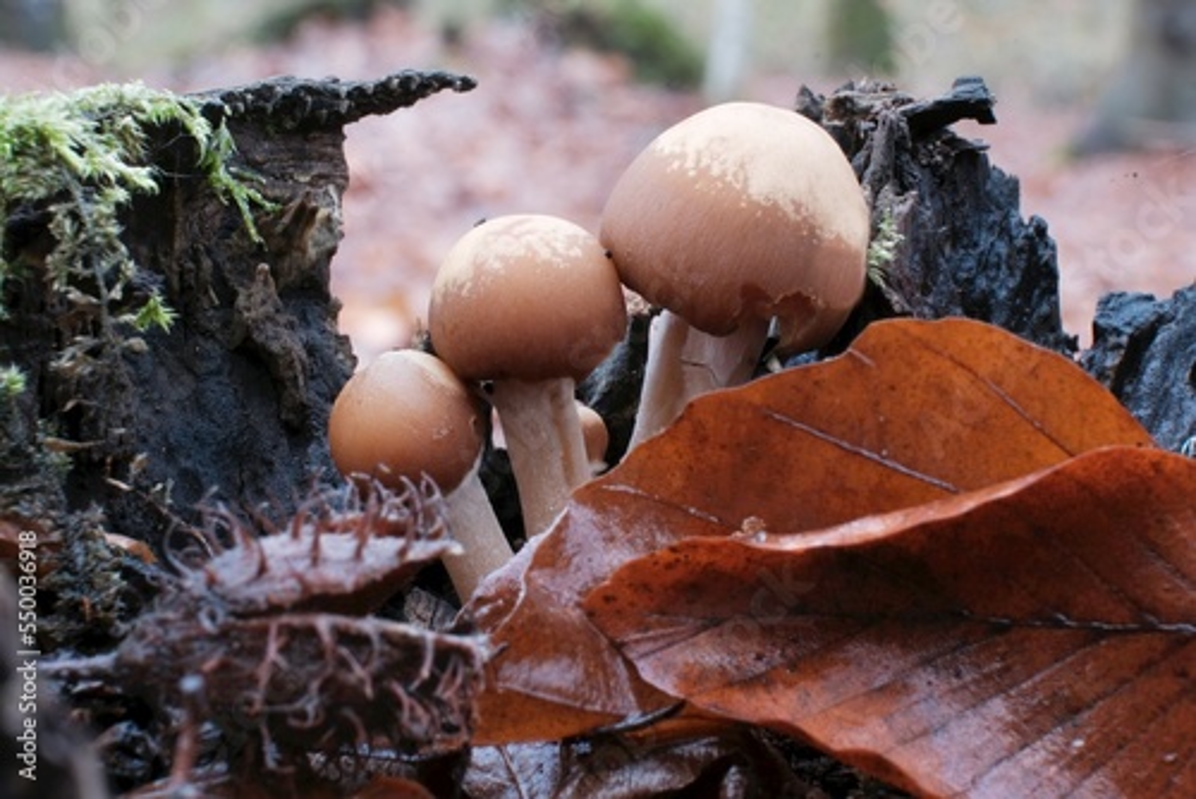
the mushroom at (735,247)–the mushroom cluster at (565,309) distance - 2.1 cm
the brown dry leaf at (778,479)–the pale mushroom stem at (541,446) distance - 5.2 cm
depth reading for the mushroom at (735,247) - 22.4 cm
